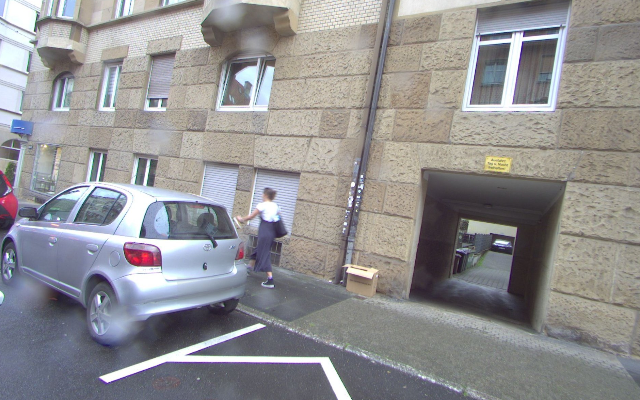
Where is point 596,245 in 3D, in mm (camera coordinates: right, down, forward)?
(3998, 640, 4848)

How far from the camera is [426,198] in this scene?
266 inches

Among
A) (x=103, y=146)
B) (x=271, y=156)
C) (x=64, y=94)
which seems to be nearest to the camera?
(x=271, y=156)

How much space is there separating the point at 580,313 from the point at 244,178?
7.02m

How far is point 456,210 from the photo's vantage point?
1366 centimetres

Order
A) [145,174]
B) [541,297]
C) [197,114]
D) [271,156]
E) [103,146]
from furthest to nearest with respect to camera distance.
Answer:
[103,146] → [145,174] → [197,114] → [271,156] → [541,297]

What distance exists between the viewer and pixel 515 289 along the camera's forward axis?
518 inches

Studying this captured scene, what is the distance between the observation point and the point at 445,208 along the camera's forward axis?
11671 mm

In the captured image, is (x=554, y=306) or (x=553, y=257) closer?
(x=554, y=306)

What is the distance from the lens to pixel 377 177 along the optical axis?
662 cm

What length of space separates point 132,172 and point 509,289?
1450 cm

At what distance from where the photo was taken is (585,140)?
505cm

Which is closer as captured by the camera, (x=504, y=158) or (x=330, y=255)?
(x=504, y=158)

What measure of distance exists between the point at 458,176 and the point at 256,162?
15.0ft

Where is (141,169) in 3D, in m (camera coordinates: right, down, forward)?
(-6.02, -0.97, 11.33)

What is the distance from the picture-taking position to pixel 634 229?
15.3 ft

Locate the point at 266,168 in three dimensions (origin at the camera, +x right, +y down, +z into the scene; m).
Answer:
(-1.29, -0.74, 8.05)

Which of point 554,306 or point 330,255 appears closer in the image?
point 554,306

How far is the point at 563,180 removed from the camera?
5134mm

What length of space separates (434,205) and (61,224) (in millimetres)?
8960

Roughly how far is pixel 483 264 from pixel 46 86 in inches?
1008

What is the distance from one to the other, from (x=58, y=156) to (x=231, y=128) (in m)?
11.2

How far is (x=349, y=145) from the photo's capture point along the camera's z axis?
276 inches
